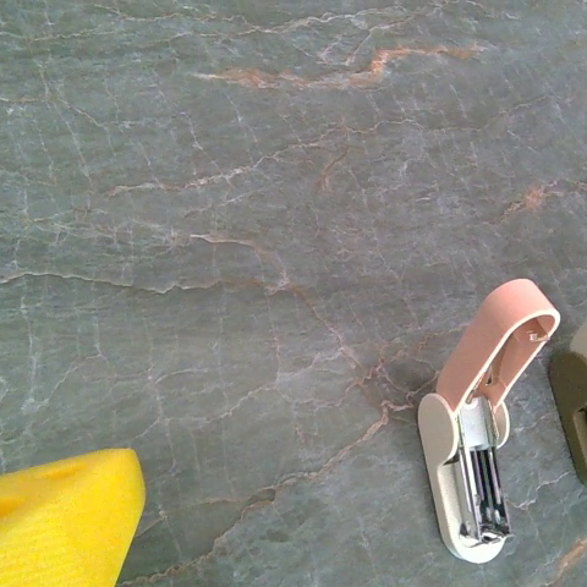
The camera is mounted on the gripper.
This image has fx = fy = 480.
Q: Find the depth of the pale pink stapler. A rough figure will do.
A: 0.19 m, roughly.
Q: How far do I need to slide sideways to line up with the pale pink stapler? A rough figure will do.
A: It comes to 0.04 m to the right.
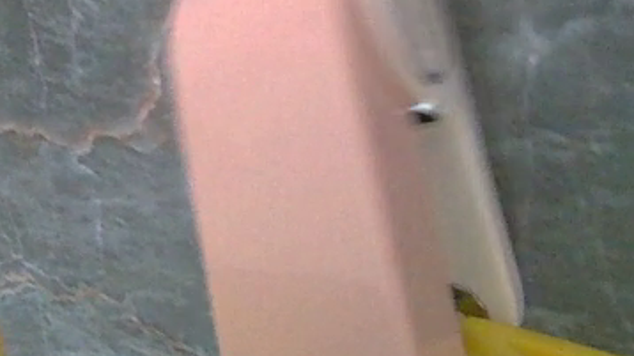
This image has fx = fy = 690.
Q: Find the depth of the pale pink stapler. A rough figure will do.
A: 0.07 m, roughly.
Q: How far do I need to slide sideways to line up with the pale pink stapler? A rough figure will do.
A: It comes to 0.01 m to the right.
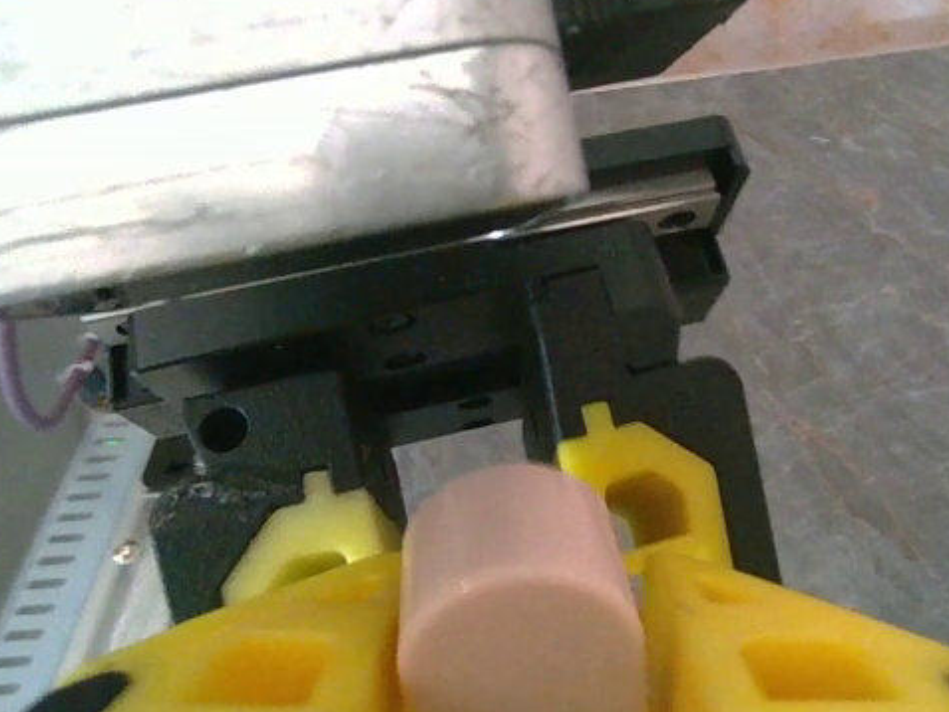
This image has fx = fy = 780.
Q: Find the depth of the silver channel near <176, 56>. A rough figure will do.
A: 0.04 m, roughly.
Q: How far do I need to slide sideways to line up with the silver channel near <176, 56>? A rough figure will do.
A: It comes to 0.02 m to the left.
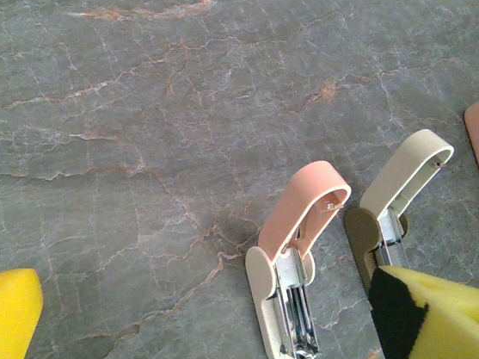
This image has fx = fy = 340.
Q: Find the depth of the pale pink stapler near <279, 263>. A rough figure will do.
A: 0.17 m, roughly.
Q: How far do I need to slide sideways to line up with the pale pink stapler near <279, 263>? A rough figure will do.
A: It comes to 0.04 m to the right.
